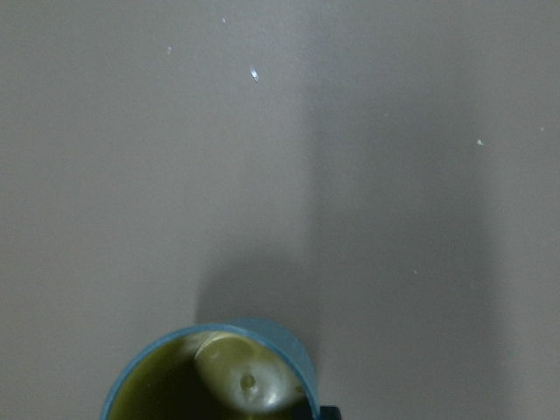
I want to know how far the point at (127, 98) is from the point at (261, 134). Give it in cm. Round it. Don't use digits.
Ten centimetres
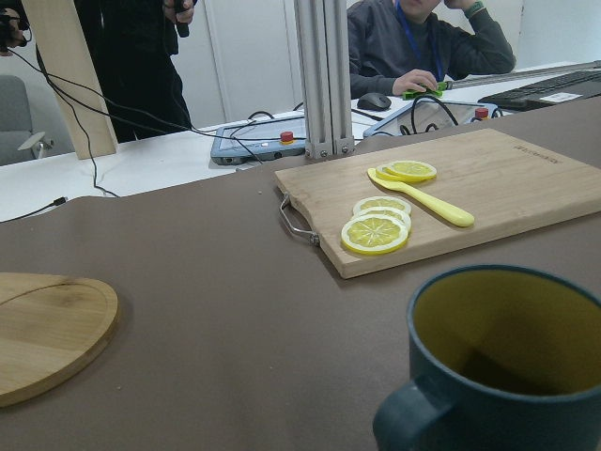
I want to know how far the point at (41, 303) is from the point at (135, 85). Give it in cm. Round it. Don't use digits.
One hundred sixteen centimetres
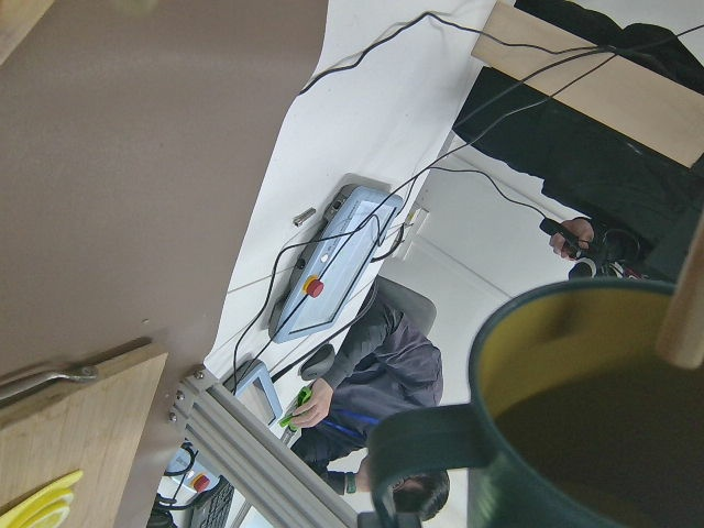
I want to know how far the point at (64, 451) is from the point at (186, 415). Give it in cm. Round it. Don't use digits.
Thirteen centimetres
